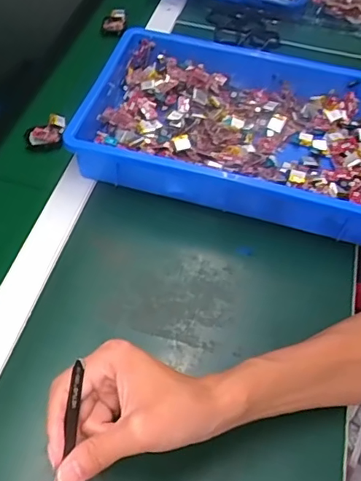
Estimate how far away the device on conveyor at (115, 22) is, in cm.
83.0
